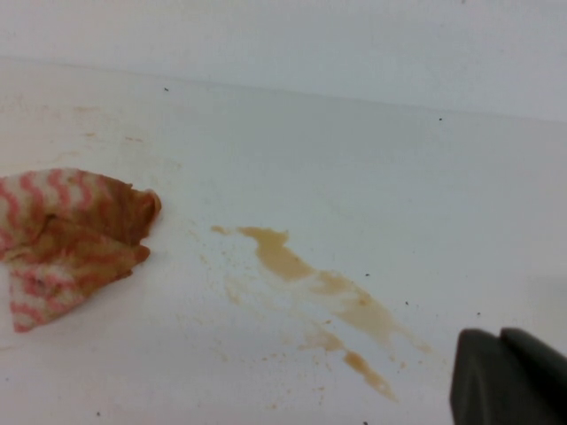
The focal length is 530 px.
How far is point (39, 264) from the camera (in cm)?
34.2
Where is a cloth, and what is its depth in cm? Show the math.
Position in the image: (73, 225)
Opposite edges: (80, 170), (80, 303)
Apparent span = 303 - 170 = 133 px
Actual span ~ 9.0 cm
Distance from the camera = focal length * actual span / apparent span = 530 * 9.0 / 133 = 35.9 cm
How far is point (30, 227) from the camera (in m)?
0.341
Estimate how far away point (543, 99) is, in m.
0.610
